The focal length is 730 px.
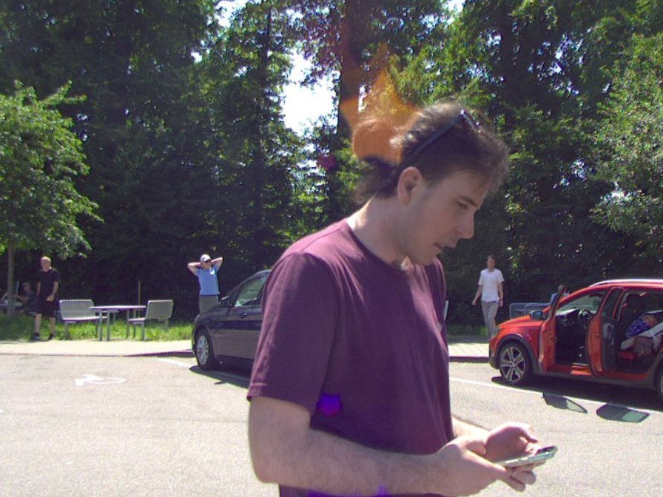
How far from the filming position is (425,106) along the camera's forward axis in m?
1.38

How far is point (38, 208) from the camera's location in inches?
712

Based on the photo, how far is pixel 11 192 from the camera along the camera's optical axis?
1801cm

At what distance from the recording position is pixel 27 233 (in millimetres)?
17568

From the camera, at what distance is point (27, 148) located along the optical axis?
1844 centimetres

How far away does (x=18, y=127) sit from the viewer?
1778 cm

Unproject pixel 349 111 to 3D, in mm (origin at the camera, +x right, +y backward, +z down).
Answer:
(35, -1484, -264)

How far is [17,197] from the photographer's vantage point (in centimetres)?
1790

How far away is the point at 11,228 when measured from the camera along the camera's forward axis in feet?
59.0

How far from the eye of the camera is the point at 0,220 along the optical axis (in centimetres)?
1833
